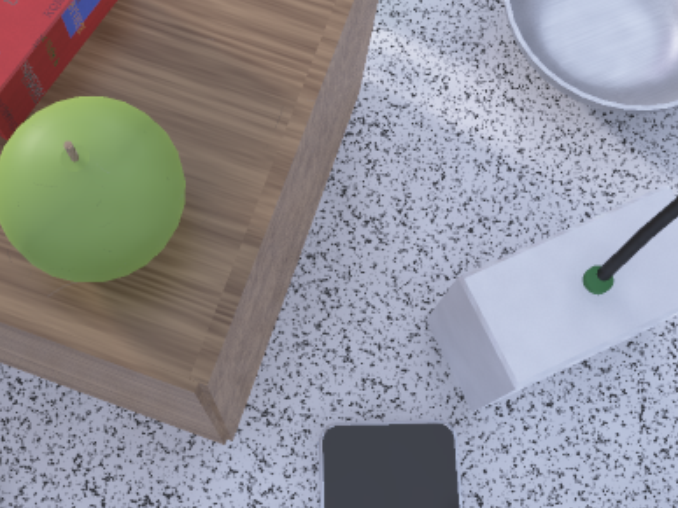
Find the depth of the surface at <216, 379>. [cm] Number only.
33.1

Depth of the surface at <86, 254> from the viewer? [cm] Number only.
27.7

Length of the straight line joining the surface at <86, 254> and the surface at <81, 14>? [cm] Number only.
10.0

Tell me how far it is between the surface at <461, 195> and the surface at <160, 375>. [cm] Number only.
30.3

How far into the scene is the surface at <160, 375>, counting from the camera? [cm] Number only.
31.1

Is the surface at <265, 39> nearer to the camera than the surface at <461, 195>, or the other way round?
surface at <265, 39>

From the camera, how far is the surface at <81, 14>? [cm] Number only.
32.6

